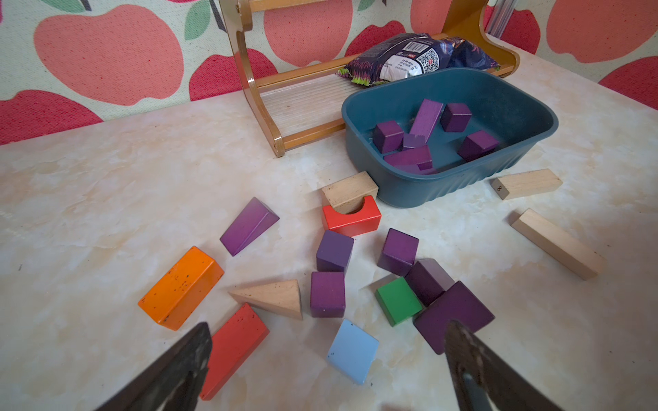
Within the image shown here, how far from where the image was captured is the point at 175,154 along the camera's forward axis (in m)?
0.339

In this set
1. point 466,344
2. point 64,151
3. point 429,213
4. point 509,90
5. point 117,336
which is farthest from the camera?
point 64,151

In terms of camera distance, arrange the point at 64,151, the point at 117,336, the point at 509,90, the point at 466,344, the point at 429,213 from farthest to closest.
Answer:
the point at 64,151, the point at 509,90, the point at 429,213, the point at 117,336, the point at 466,344

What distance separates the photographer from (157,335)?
0.203 m

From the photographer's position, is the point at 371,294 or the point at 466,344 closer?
the point at 466,344

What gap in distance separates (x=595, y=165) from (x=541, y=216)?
0.162 metres

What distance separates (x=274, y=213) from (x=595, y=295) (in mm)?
327

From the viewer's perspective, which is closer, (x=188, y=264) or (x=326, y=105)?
(x=188, y=264)

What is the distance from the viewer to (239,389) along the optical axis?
0.181 metres

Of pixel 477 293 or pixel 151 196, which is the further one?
pixel 151 196

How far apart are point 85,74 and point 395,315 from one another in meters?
0.557

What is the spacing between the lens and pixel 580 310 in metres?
0.212

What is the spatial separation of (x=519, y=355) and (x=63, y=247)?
0.460 m

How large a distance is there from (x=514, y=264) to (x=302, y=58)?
0.459 m

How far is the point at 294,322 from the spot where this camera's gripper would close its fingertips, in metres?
0.128

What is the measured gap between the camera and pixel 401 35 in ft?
1.378

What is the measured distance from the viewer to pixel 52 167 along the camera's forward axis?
12.74 inches

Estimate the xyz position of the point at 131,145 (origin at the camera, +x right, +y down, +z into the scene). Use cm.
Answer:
(-29.5, -7.8, 35.2)

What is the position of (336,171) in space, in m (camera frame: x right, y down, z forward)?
(0.015, -0.037, 0.319)

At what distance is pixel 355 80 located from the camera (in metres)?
0.432

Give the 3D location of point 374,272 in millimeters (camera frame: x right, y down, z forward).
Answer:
(51, 69, 236)

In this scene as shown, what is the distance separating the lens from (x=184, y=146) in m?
0.350

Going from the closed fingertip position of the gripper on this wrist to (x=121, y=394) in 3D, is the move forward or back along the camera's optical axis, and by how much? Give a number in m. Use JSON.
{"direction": "back", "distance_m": 0.033}

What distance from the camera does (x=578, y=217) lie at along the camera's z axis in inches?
10.66

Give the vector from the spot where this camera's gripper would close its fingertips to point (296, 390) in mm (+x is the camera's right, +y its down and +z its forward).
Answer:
(-22, 89, 85)

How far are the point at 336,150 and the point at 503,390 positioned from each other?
1.002 feet

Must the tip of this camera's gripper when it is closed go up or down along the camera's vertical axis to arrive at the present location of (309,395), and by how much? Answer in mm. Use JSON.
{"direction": "down", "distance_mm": 91}
